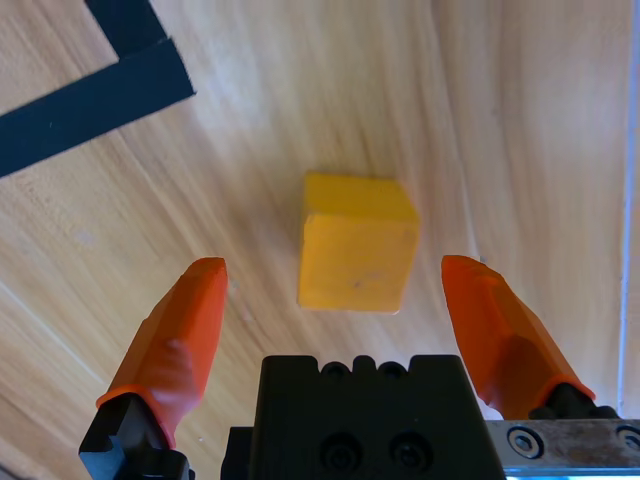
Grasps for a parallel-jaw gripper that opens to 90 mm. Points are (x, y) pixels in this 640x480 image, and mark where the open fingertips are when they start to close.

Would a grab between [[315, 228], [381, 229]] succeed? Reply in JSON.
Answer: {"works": false, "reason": "too_narrow"}

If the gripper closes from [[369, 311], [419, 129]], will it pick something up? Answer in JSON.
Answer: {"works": true}

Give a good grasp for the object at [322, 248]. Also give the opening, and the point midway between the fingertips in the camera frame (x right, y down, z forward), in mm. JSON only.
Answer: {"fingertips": [[273, 222], [421, 234]], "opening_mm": 63, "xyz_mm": [12, -8, 164]}

